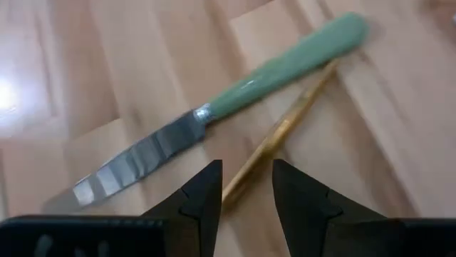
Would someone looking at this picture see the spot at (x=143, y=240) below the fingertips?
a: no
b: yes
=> b
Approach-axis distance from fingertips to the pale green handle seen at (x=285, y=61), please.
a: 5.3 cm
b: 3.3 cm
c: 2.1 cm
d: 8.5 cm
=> b
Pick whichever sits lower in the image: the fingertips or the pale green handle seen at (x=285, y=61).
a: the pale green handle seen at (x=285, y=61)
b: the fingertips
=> b
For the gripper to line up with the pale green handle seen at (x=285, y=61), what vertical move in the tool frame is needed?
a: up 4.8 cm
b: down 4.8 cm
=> a
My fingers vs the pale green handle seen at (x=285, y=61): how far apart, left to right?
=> Right 2.0 cm.
